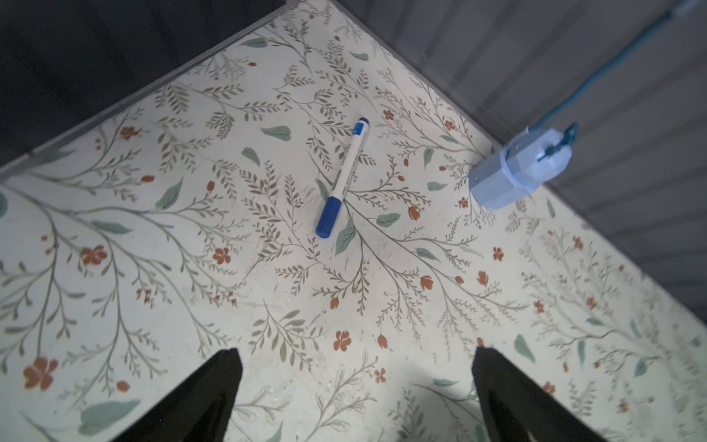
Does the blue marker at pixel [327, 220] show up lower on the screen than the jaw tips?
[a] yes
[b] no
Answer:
[b] no
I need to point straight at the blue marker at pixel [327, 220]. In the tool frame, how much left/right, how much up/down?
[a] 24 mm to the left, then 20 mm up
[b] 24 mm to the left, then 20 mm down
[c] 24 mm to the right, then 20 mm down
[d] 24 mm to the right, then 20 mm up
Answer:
[b] 24 mm to the left, then 20 mm down
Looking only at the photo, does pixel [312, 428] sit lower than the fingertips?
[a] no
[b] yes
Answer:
[b] yes
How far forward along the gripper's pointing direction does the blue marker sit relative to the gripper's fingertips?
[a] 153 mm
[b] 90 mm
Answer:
[a] 153 mm
